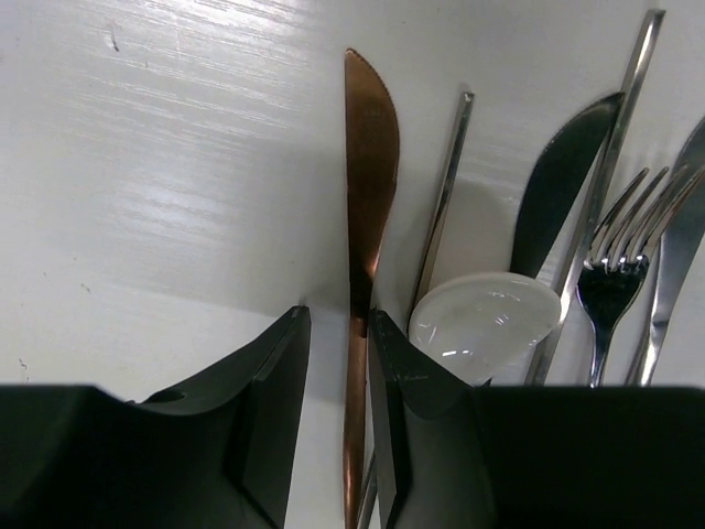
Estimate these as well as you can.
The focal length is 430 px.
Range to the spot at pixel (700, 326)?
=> 0.15 m
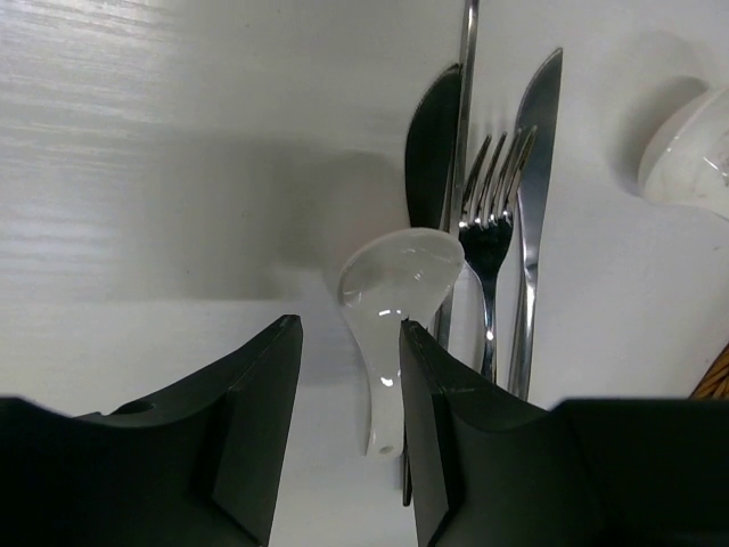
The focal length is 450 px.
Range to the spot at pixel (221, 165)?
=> 0.13 m
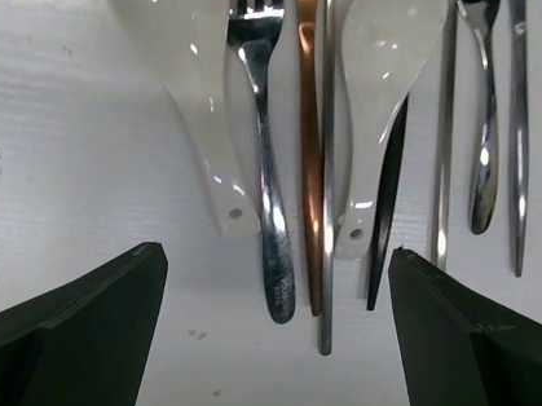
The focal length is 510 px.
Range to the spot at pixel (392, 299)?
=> 0.14 m
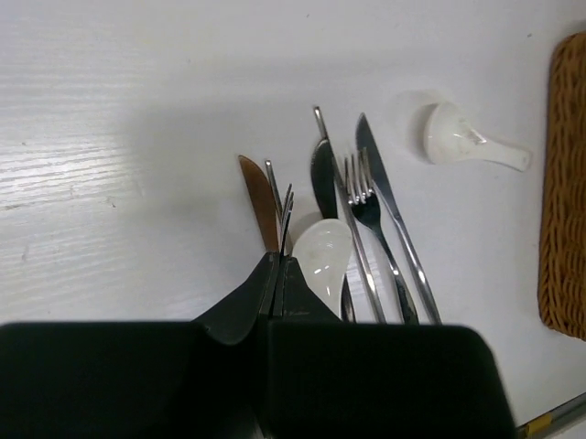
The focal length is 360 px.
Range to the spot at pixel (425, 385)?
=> 0.03 m
